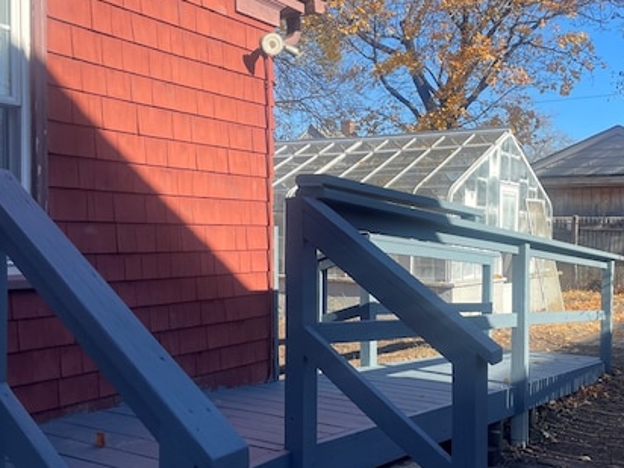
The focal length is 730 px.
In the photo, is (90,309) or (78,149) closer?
(90,309)

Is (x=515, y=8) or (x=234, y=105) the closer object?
(x=234, y=105)

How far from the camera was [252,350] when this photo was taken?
4.91 metres

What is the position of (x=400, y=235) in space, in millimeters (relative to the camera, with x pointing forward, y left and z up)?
(3304, -405, -7)

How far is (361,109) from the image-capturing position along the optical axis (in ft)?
73.5

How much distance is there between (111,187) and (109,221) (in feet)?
0.61

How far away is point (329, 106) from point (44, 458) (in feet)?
69.6

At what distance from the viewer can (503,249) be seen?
4872 mm

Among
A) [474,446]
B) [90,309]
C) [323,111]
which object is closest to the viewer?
[90,309]

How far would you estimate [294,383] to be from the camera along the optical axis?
2843 mm

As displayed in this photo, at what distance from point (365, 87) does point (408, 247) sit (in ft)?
56.9

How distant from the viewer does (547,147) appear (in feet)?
150

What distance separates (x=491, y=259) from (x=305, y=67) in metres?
16.7

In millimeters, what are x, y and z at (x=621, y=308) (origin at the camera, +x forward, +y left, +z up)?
(14205, -6217, -1489)

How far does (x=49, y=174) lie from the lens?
12.0 ft

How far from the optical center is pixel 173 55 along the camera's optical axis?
4378 mm

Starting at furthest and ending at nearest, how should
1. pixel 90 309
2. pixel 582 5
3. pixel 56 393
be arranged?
pixel 582 5
pixel 56 393
pixel 90 309

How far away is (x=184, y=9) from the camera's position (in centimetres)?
445

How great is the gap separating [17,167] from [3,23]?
660 millimetres

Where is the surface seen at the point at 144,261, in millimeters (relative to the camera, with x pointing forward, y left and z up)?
(4174, 934, -154)

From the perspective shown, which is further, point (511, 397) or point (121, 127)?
point (511, 397)

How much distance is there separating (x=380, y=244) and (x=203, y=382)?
1.71 metres

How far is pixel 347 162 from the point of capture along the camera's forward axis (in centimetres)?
1384
